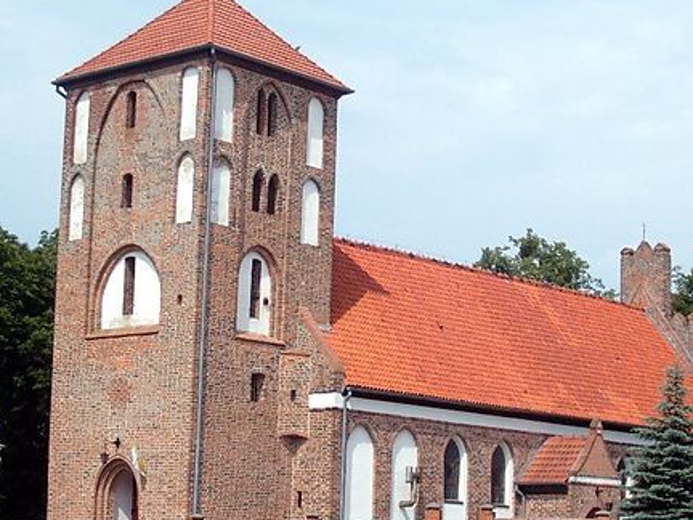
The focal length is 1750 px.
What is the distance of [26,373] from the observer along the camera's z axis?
146ft

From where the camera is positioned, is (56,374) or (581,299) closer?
(56,374)

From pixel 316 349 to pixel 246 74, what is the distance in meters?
5.77

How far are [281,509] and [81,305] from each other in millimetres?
5962

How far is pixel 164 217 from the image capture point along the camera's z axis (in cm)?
3522

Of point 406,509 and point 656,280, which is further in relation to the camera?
point 656,280

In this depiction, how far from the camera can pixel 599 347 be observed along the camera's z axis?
4473cm

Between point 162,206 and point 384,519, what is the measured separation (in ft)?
25.5

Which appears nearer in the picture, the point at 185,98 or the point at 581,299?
the point at 185,98

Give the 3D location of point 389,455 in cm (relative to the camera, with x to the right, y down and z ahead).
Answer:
(87, 400, 3586)

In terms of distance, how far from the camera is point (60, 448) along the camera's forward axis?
36122 mm

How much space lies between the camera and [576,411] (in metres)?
40.5

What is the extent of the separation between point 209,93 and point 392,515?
30.6 ft

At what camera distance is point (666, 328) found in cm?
4869

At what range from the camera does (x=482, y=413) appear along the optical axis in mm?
38052

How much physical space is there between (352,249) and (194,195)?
6.52m

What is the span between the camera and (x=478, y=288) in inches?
1702

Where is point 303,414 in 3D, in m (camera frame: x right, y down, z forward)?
(-0.86, 3.12, 35.26)

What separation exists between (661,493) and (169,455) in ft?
32.5

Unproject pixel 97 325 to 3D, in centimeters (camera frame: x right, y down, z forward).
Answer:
(-514, 134, 3626)

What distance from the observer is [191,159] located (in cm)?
3495
